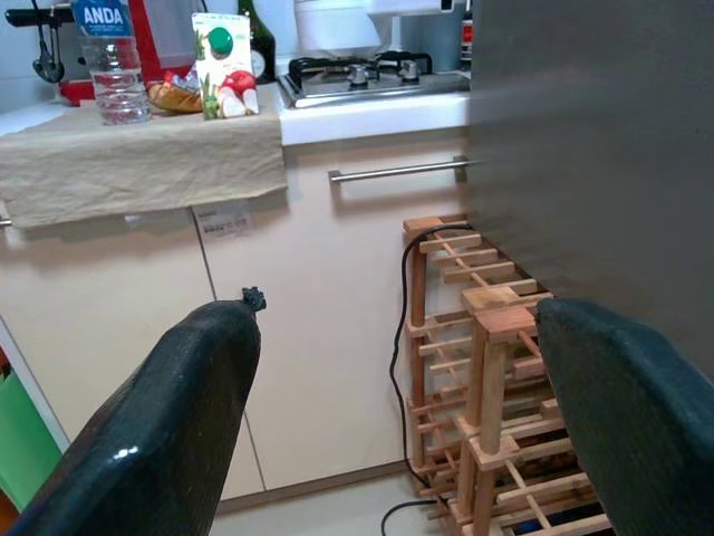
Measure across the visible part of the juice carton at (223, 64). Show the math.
Physical size ≈ 6.4 cm
Edges: (197, 67), (251, 62)
Apparent size = √((251 − 197)² + (67 − 62)²) = 54 px
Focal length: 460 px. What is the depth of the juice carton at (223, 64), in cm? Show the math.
Distance from the camera = focal length × physical size ÷ apparent size = 460 × 6.4 ÷ 54 = 54.5 cm
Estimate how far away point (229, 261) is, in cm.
63.6
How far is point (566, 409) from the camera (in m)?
0.090
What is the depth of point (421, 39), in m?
0.900
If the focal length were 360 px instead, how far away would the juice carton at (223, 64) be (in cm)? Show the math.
Distance from the camera = focal length × physical size ÷ apparent size = 360 × 6.4 ÷ 54 = 42.7 cm
